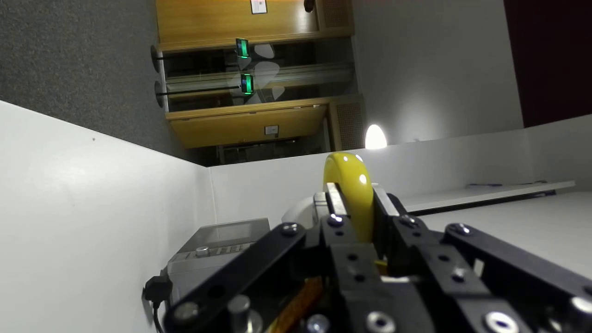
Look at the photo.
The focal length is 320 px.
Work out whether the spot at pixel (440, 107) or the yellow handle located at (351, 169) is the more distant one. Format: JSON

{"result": "spot at pixel (440, 107)"}

